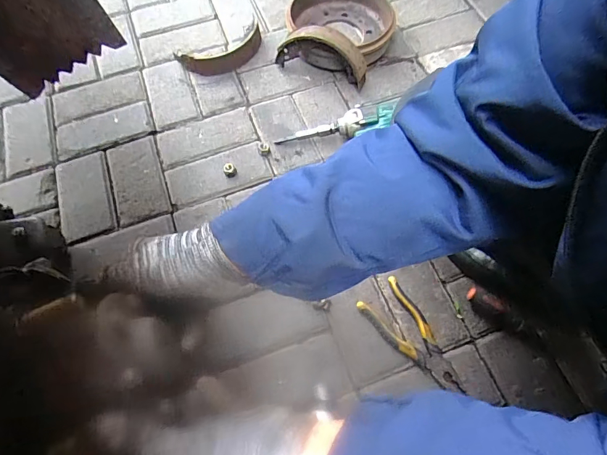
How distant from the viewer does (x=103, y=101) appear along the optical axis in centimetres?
91.1

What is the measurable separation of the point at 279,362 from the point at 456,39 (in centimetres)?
85.0

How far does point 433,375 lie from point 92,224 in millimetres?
649

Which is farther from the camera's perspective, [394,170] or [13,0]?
[13,0]

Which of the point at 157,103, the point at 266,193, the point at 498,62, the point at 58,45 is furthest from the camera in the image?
the point at 157,103

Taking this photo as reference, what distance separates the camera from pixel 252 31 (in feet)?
2.961

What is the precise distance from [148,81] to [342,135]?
47.6 centimetres

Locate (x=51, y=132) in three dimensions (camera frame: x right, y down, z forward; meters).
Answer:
(-0.533, -0.201, 0.857)

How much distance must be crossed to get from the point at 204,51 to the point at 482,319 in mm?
855

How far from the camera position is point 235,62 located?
91.0 centimetres

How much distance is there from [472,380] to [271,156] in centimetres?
53.3

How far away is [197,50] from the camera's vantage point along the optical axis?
96.6 cm

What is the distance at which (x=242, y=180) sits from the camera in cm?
77.0

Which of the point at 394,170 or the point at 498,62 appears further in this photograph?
the point at 394,170

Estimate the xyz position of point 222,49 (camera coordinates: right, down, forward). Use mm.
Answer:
(-193, -429, 957)

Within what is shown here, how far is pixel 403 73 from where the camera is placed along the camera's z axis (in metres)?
0.889

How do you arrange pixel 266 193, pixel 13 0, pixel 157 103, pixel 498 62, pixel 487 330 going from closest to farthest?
pixel 498 62 → pixel 266 193 → pixel 13 0 → pixel 487 330 → pixel 157 103

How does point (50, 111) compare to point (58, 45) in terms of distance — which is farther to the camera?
point (50, 111)

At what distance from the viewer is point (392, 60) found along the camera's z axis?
0.916 m

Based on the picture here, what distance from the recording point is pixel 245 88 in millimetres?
890

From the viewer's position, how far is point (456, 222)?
0.288 metres

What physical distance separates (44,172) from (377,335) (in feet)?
2.398

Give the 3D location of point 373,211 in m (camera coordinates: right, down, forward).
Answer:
(0.054, -0.013, 0.298)
